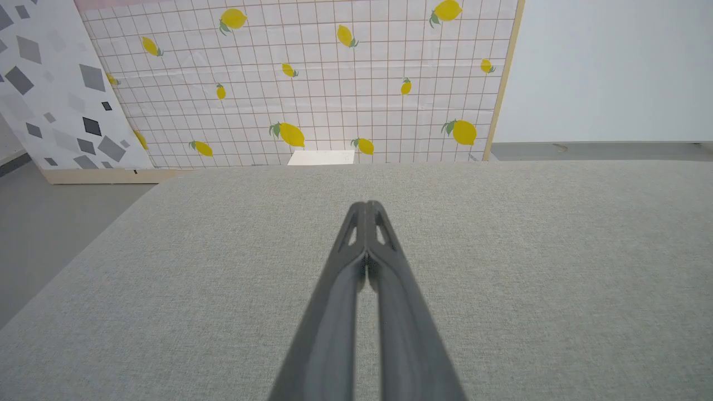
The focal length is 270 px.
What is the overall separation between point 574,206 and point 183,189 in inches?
21.89

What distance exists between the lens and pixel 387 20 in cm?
74.2

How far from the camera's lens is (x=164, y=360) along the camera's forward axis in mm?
208

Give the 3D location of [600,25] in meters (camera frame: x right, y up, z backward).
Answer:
(0.812, 0.546, -0.854)

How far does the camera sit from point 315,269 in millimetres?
272

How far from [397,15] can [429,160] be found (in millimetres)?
470

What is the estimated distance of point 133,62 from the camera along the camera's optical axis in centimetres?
82.7

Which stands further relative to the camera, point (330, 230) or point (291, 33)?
point (291, 33)

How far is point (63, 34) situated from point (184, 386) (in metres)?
1.145

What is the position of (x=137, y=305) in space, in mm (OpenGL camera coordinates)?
(-206, -109, -250)

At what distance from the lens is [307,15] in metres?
0.741

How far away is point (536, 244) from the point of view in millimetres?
284

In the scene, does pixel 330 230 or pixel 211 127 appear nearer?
pixel 330 230

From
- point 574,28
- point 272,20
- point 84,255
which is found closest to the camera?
point 84,255

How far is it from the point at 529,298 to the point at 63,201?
157.8cm

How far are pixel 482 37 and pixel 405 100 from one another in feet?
0.878

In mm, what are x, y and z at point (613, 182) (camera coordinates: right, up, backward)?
(365, 11, -371)

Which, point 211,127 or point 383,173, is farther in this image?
point 211,127

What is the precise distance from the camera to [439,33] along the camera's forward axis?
0.754 metres

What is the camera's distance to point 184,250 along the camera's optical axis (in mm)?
308

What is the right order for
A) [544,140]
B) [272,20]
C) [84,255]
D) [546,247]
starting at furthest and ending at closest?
[544,140] > [272,20] > [84,255] > [546,247]

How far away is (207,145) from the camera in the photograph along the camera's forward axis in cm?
99.5

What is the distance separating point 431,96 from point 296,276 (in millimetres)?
760
